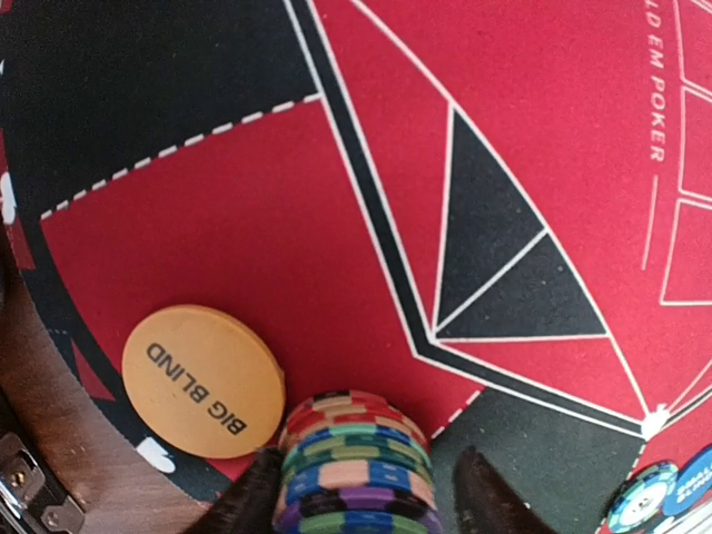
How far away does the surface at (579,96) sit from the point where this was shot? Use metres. 0.080 m.
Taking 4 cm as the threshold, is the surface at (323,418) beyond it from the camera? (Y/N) Y.
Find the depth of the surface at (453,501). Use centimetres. 11.3 cm.
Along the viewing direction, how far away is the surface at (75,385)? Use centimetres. 9.6 cm.
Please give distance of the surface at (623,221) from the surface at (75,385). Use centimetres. 18.0 cm.
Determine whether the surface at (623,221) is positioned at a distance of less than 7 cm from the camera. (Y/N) N.
